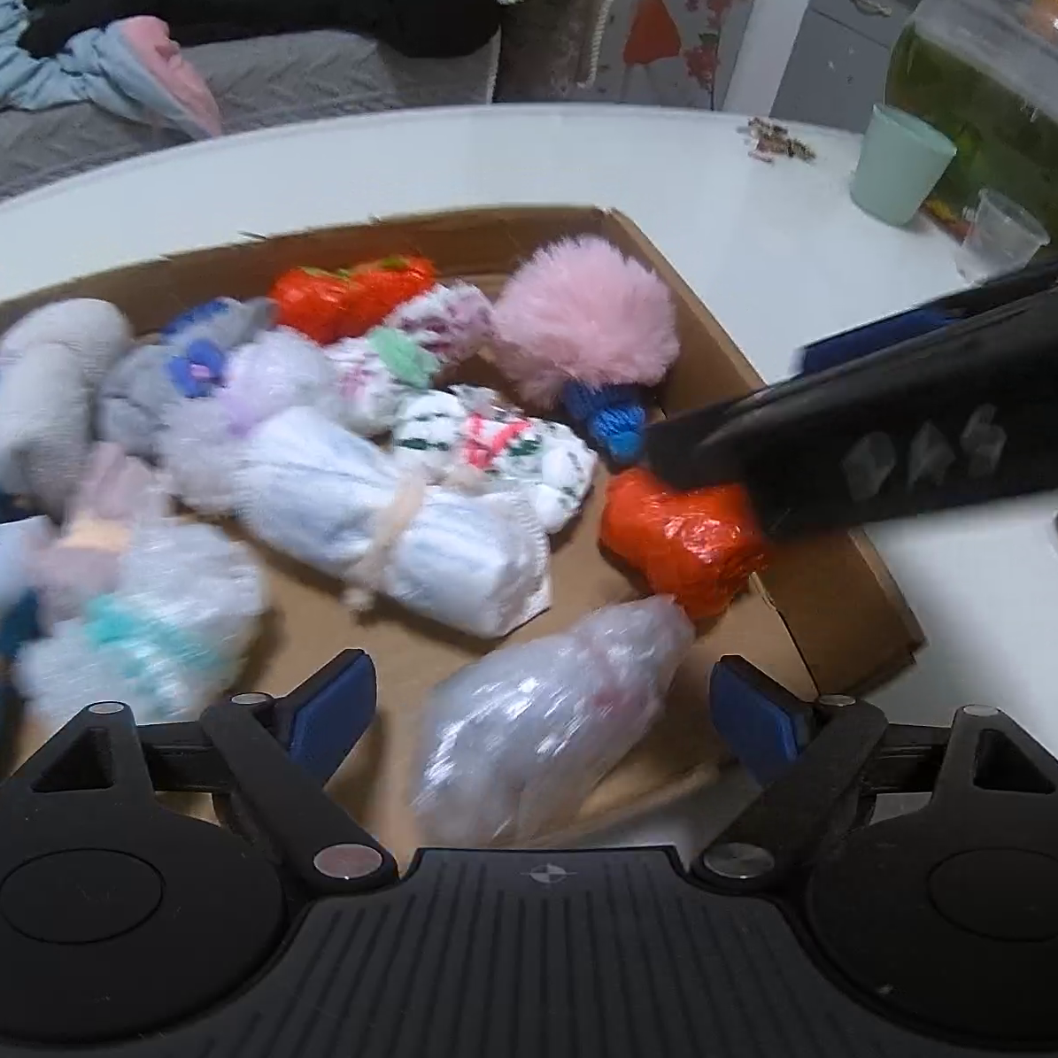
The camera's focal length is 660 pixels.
What distance is the cardboard box near <846, 634> from the camera at in meters? Format: JSON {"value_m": 0.179}
How far back from the lens is the pink pompom near <581, 311> in meters? Format: JSON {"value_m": 0.210}
Not the length, the width: how wide is the pink pompom near <581, 311> in meters? Format: JSON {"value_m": 0.062}
